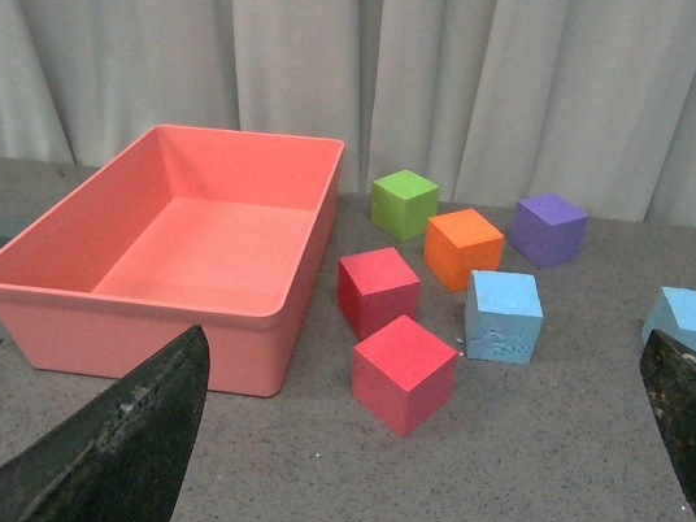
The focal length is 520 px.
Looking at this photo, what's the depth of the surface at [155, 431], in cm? It's roughly 8.1 cm from the lens.
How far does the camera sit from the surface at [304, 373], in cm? I'd say 46.1 cm.
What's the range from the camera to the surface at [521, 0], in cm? Close to 54.9 cm.
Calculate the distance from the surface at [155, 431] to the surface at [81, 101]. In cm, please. Around 81.1 cm.
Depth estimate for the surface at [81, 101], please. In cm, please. The camera is 76.3 cm from the surface at [81, 101].
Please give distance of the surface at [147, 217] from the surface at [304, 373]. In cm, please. approx 31.2 cm
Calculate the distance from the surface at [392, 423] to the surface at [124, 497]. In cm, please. My estimate is 35.1 cm.
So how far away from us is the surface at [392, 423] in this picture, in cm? The camera is 40.7 cm from the surface at [392, 423].
